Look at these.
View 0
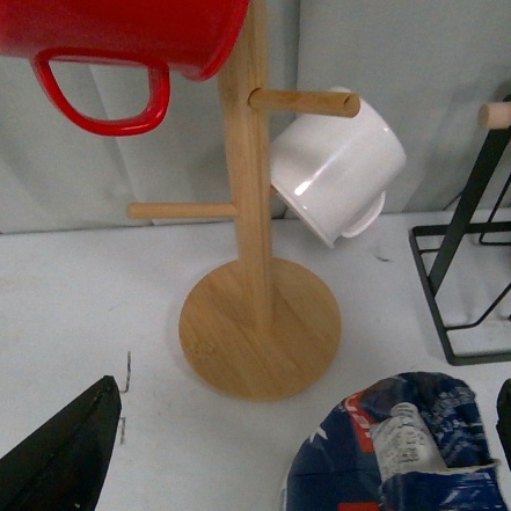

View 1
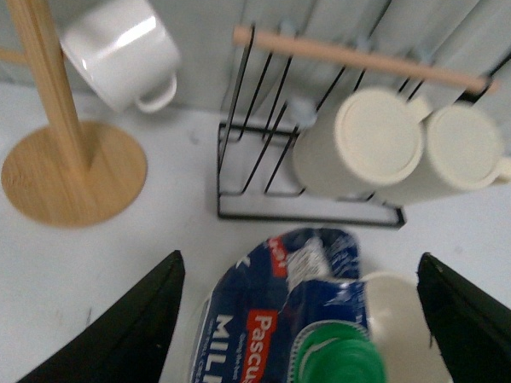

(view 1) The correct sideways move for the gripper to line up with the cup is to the left.
